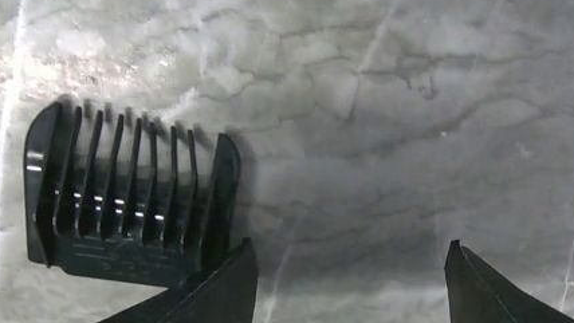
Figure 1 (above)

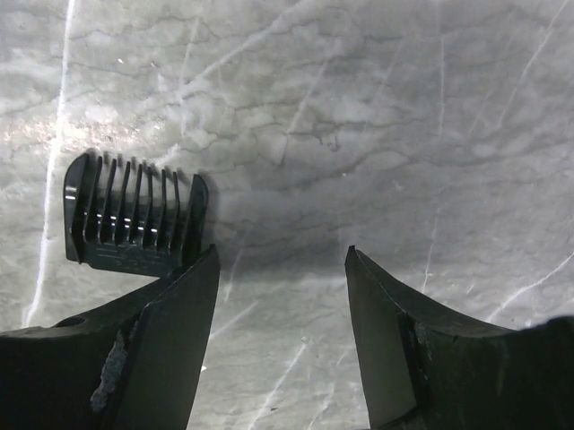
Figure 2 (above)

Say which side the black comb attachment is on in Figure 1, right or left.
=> left
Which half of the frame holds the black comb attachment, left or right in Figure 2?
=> left
